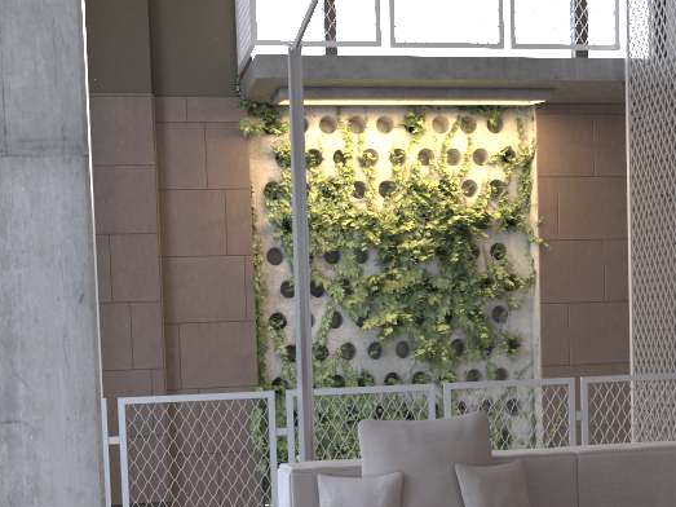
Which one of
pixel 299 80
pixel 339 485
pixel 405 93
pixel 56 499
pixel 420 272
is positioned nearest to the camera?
pixel 56 499

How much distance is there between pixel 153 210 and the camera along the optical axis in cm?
850

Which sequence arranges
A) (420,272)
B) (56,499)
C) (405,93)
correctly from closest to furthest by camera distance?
(56,499) < (405,93) < (420,272)

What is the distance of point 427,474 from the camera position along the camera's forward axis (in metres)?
4.44

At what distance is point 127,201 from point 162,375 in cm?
131

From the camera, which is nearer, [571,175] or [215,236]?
[215,236]

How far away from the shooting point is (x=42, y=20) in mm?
1580

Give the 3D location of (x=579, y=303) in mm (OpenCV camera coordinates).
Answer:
(1952, 407, 9217)

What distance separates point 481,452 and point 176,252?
453 cm

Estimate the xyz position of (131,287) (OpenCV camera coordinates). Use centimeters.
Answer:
(-154, 26, 843)

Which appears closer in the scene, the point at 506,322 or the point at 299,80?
the point at 299,80

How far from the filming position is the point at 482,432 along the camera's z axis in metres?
4.59

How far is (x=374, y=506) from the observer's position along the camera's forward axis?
4.36m

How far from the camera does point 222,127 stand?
8782mm

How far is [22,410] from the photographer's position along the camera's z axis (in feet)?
5.03

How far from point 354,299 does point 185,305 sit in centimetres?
132

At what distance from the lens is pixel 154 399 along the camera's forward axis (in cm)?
647

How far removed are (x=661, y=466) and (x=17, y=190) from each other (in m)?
3.90

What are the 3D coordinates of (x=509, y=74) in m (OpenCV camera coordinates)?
(1.22, -1.26, 8.36)

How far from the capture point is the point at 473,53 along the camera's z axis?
940cm

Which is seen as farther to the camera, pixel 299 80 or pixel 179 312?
pixel 179 312

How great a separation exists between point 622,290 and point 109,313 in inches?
162

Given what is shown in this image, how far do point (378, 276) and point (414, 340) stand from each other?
0.63 meters
